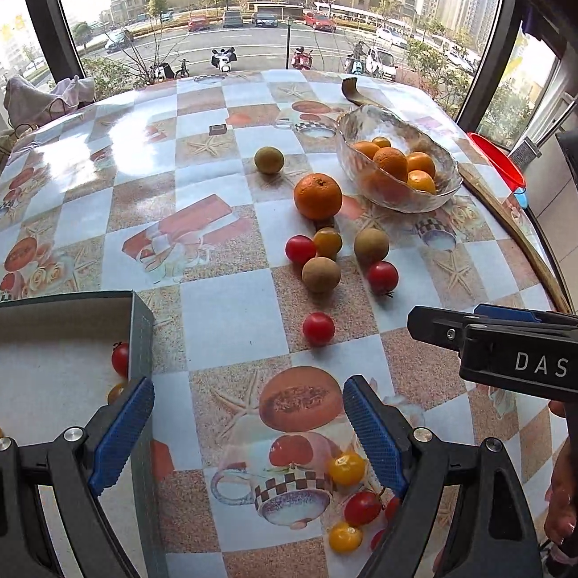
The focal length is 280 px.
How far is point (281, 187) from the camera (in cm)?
22.8
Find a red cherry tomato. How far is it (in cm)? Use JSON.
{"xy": [317, 327], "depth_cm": 16.3}
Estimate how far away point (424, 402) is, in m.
0.154
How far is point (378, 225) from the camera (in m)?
0.211
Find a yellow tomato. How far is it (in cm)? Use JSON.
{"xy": [347, 470], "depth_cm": 12.8}
